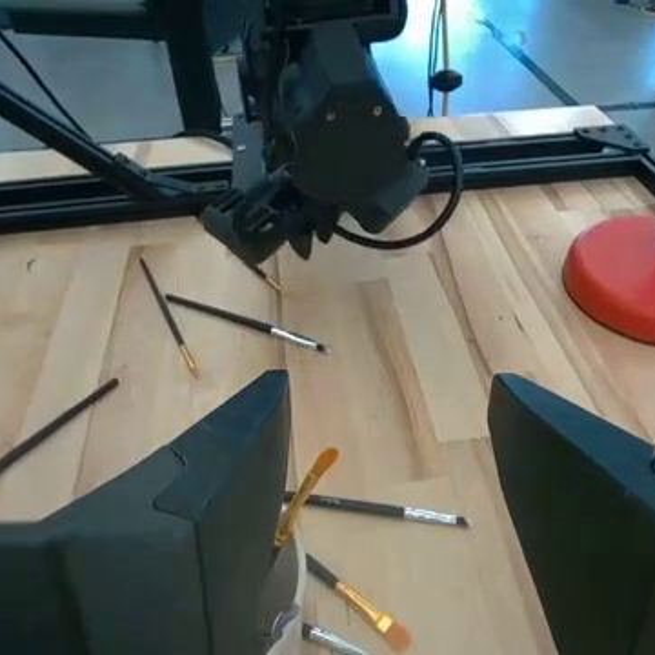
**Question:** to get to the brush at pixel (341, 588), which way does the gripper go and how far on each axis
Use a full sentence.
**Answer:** I can touch the brush at pixel (341, 588) with my fingertips by moving 0.011 m left, 0.181 m down and 0.146 m forward.

